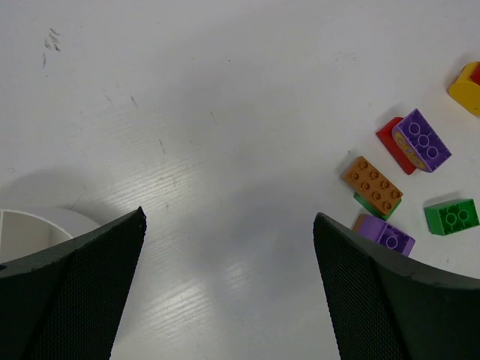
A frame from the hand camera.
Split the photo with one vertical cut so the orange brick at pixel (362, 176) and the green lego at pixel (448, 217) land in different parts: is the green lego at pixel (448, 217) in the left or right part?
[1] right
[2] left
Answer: 1
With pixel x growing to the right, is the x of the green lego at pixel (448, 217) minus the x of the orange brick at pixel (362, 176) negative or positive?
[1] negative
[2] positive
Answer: 2
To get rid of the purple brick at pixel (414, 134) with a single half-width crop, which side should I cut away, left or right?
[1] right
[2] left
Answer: 1
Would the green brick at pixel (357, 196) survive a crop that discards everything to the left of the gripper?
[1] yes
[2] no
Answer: 1
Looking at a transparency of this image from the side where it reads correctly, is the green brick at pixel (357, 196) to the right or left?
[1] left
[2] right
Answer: 2
